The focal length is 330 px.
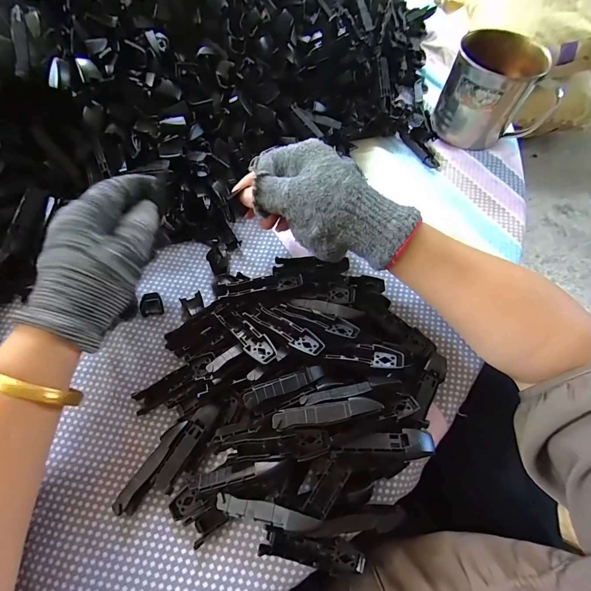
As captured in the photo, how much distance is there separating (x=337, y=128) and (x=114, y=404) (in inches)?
13.55

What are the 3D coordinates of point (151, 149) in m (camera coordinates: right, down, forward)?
(-0.131, -0.132, 0.303)

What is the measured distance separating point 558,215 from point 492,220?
1.42 meters

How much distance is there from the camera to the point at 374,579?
10.05 inches

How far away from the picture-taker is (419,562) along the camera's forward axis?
10.01 inches

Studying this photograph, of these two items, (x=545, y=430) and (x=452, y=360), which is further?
(x=452, y=360)

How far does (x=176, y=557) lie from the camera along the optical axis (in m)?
0.22

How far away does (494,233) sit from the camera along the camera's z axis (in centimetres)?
35.1

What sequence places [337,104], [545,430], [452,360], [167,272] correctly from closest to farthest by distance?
1. [545,430]
2. [452,360]
3. [167,272]
4. [337,104]

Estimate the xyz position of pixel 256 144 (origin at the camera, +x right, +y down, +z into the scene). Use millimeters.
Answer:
(-40, -157, 347)

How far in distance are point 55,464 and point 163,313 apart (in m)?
0.13

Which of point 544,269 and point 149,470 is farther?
point 544,269

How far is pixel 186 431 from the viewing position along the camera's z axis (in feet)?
0.79

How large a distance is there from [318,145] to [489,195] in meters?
0.23

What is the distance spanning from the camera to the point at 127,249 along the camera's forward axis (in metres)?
0.22

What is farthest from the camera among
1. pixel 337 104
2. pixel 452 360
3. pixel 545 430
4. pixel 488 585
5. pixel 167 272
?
pixel 337 104

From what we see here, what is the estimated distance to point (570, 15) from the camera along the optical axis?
48.72 inches

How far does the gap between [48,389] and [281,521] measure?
161 mm

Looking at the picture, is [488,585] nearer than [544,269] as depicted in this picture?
Yes

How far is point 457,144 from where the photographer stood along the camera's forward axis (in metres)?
0.41

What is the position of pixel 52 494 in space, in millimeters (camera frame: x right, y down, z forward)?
(-171, 140, 235)

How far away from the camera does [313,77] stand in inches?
14.61

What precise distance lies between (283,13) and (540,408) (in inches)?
17.11
